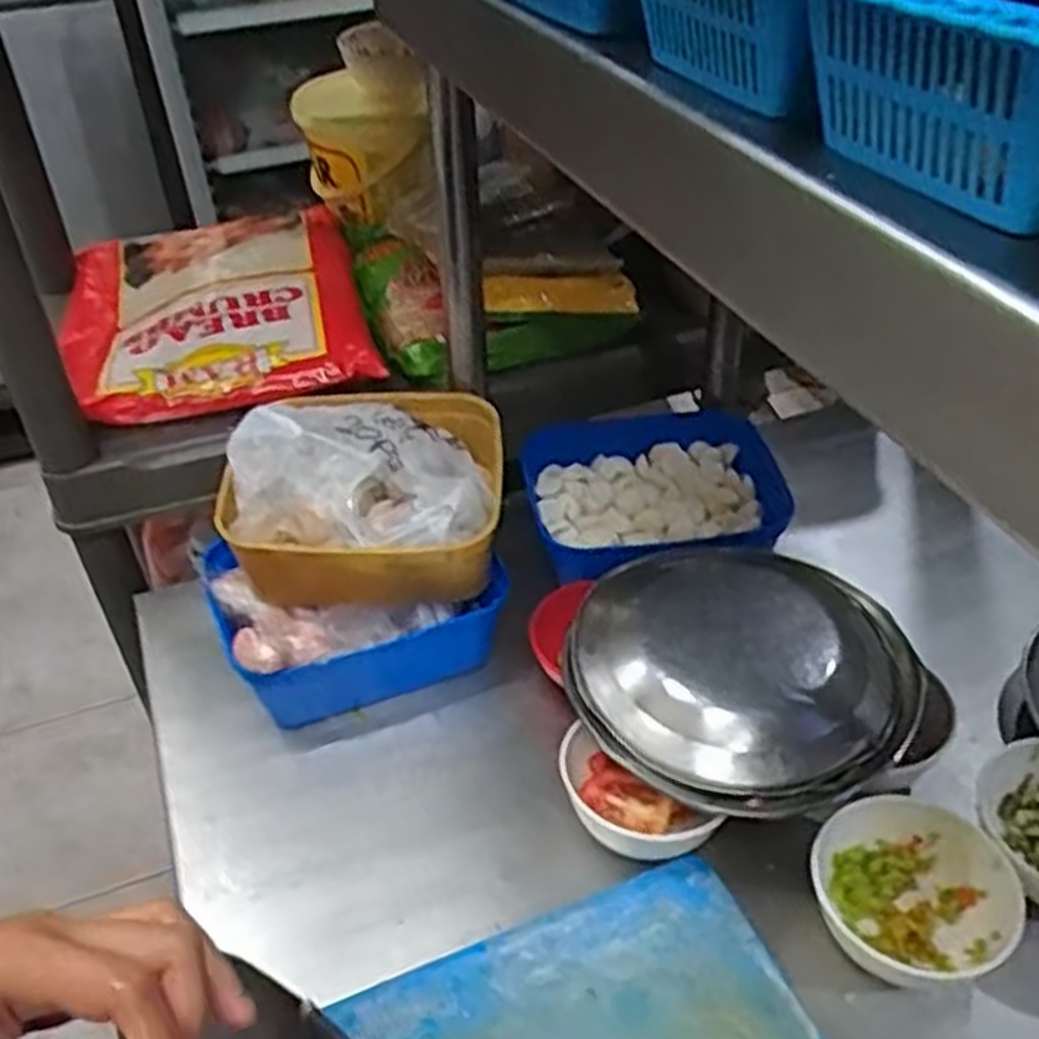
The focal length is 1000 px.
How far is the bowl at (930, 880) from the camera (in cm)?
57.3
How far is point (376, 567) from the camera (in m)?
0.688
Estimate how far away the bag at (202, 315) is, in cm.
91.3
